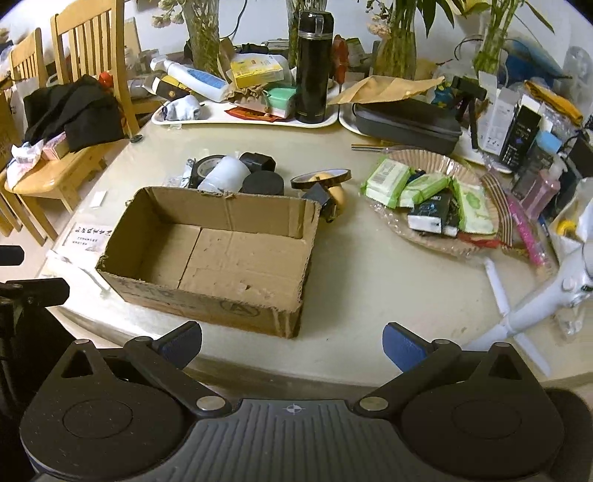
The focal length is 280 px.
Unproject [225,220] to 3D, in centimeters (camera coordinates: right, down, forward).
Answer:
(-8.7, -4.7, 34.5)

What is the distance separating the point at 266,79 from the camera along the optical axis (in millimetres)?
470

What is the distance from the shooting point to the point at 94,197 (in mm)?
411

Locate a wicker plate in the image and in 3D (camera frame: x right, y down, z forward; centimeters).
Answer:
(478,245), at (25.1, -1.7, 31.7)

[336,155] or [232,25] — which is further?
[232,25]

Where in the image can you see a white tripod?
(537,297)

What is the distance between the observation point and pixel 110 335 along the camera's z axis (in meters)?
0.288

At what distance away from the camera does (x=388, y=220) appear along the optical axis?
0.361m

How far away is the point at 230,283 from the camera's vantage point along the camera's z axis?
12.65 inches

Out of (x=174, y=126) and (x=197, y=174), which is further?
(x=174, y=126)

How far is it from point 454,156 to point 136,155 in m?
0.645

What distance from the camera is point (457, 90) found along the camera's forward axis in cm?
46.2

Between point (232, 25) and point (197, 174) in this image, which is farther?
point (232, 25)

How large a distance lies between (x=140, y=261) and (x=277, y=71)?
43.2 cm

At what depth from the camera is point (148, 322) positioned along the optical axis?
29.5cm

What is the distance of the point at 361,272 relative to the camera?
0.340 metres

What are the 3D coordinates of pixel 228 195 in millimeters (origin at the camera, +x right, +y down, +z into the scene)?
(-76, -72, 310)

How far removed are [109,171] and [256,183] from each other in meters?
0.345

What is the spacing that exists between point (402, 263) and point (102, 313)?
1.318 ft
